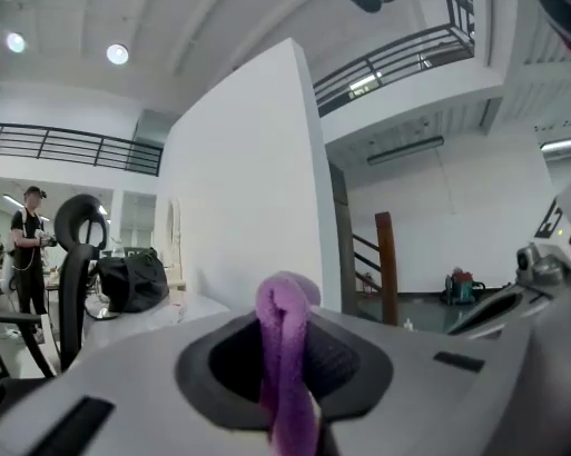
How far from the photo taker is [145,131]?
3.373 m

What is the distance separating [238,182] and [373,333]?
71.5cm

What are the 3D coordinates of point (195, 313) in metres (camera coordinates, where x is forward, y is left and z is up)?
(0.576, 0.357, -0.343)

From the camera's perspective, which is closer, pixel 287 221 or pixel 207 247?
pixel 287 221

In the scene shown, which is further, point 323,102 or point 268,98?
point 323,102

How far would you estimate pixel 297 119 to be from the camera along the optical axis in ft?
1.595

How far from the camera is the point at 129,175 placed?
8.187 ft

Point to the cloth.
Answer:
(287, 375)

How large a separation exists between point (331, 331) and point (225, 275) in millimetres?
741

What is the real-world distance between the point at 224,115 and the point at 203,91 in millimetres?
4102

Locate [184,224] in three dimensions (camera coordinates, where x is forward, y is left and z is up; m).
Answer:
(1.226, 0.819, 0.030)

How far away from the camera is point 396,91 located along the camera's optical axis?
1361 millimetres

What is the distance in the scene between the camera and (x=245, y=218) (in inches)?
25.41

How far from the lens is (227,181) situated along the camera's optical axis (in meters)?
0.765

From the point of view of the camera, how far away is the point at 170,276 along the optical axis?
45.38 inches

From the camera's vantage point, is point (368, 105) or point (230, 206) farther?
point (368, 105)

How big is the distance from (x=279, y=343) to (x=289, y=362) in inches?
0.54

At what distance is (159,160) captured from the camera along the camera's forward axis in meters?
2.990
